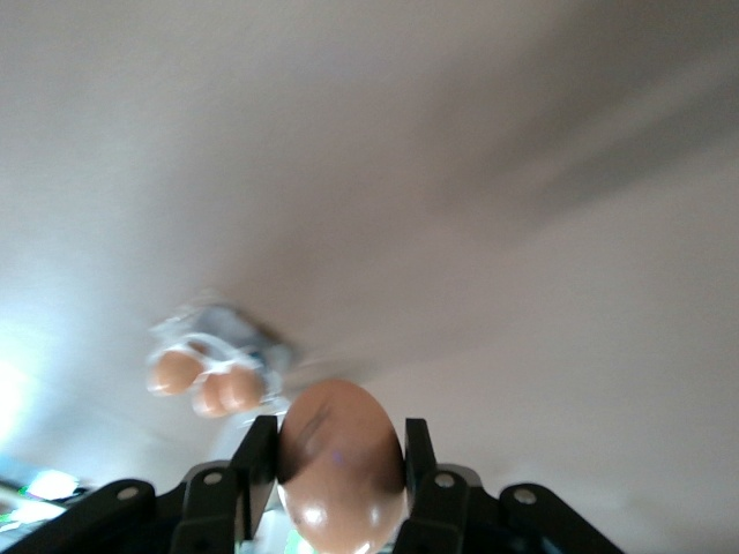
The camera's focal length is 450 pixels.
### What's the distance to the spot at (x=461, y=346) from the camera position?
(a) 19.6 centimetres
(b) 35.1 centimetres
b

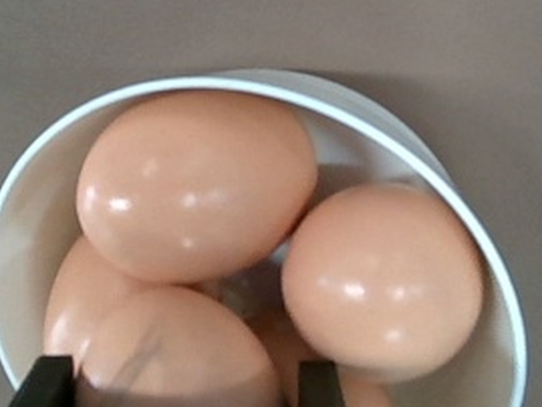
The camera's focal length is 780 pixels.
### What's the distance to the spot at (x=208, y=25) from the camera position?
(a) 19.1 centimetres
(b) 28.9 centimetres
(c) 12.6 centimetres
a

